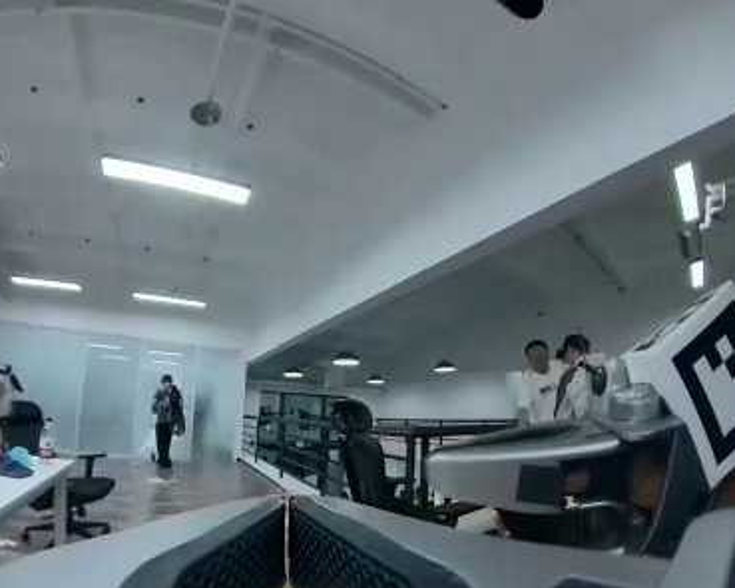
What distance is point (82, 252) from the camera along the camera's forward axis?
385.4 centimetres

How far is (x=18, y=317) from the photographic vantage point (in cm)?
319.9

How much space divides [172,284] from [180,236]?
153.6 centimetres

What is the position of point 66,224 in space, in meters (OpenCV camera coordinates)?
(-4.428, -1.326, 3.203)

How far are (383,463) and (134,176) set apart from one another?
2.617 metres

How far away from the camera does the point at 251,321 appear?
6171 mm

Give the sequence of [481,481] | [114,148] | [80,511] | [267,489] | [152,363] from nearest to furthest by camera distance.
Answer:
[481,481]
[80,511]
[114,148]
[267,489]
[152,363]

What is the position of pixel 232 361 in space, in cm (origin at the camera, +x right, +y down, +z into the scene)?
(-276.3, 136.4, 565.9)

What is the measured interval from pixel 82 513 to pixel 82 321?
4554 mm

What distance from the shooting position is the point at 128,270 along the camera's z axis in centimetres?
451.7

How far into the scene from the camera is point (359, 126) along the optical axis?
284.8cm

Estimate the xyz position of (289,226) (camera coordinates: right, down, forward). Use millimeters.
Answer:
(-1084, -1003, 4286)

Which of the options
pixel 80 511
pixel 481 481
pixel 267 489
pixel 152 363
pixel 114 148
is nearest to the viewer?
pixel 481 481

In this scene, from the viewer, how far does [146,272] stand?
4.768 metres

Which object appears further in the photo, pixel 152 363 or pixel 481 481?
pixel 152 363

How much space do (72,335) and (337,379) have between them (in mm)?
5510

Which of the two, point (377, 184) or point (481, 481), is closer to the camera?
point (481, 481)

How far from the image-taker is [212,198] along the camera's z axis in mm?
3496

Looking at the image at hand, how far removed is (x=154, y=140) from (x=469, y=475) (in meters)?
3.637

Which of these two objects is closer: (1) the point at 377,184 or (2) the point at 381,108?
(2) the point at 381,108

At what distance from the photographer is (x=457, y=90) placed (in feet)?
7.729

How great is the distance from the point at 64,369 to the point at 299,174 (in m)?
5.197

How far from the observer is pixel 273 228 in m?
4.272
